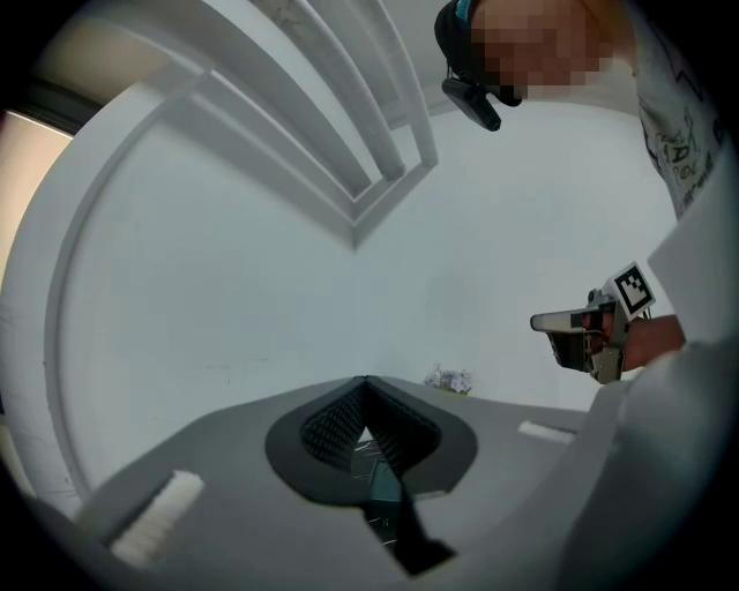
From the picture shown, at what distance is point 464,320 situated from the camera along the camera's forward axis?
608mm

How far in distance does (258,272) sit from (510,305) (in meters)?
0.839

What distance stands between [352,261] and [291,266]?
0.417m

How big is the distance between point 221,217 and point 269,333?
12.93 inches

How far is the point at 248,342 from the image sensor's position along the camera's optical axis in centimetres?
37.8

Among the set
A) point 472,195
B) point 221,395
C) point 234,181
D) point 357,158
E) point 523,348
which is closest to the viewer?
point 221,395

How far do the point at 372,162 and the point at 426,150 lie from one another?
31.1 cm

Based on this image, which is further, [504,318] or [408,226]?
[408,226]

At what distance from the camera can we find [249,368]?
366 millimetres

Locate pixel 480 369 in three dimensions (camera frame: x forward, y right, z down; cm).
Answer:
(54.4, 41.4, 28.1)

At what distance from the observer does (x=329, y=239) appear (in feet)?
2.487

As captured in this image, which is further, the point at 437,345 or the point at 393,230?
the point at 393,230

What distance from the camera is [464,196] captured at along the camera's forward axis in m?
0.693

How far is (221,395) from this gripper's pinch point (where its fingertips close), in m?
0.416

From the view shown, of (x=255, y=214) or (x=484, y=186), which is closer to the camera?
(x=255, y=214)

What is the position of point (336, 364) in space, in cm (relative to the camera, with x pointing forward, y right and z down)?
(67.5, -12.9, 28.8)

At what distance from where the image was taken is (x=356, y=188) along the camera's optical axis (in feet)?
3.304

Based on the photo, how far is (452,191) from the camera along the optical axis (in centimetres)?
73.0

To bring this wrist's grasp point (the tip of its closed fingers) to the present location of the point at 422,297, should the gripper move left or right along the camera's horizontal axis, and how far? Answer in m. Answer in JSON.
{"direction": "right", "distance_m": 0.217}

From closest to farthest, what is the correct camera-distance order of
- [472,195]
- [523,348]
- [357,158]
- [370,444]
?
[523,348], [370,444], [472,195], [357,158]

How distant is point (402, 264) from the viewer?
78.2 cm

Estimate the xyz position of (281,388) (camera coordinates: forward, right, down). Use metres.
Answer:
(0.435, -0.250, 0.273)

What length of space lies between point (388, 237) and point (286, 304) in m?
0.586

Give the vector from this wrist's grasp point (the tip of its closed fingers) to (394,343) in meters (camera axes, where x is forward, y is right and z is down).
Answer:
(0.615, 0.104, 0.160)

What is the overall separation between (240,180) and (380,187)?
2.561 feet

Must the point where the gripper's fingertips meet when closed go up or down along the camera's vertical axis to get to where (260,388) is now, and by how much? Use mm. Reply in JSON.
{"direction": "down", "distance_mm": 194}

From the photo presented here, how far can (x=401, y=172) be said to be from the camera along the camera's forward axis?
0.878 meters
